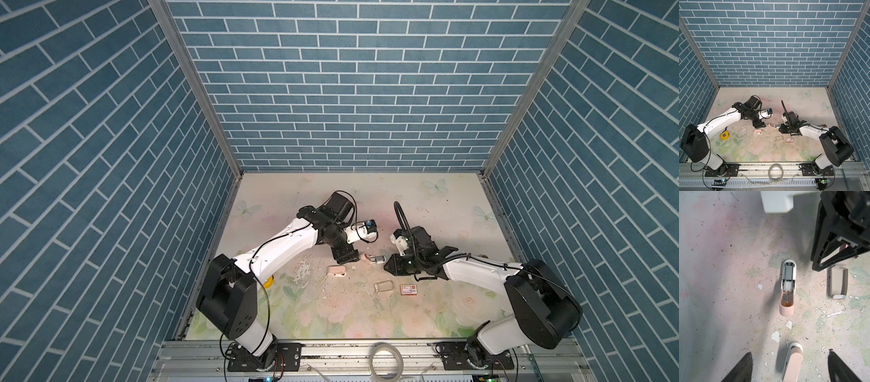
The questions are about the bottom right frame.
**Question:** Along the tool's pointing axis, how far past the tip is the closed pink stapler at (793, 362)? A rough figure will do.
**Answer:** 2 inches

